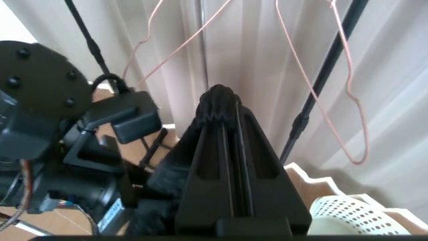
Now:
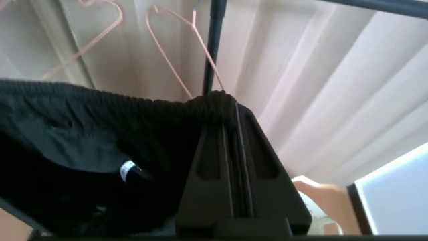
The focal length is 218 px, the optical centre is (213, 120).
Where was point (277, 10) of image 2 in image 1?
out of view
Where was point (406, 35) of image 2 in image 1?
out of view
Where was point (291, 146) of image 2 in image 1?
[403, 166]
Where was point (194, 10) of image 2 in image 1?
out of view
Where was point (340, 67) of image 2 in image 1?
out of view
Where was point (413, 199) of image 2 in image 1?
out of view
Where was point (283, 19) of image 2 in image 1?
out of view
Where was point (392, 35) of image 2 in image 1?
out of view
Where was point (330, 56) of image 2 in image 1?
out of view
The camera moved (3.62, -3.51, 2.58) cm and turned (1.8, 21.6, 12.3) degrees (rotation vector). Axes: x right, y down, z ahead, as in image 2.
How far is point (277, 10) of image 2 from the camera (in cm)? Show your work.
In image 1: out of view, so can't triangulate
Depth ~ 51.9 cm
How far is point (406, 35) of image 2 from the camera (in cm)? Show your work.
In image 1: out of view, so can't triangulate
Depth ~ 52.5 cm
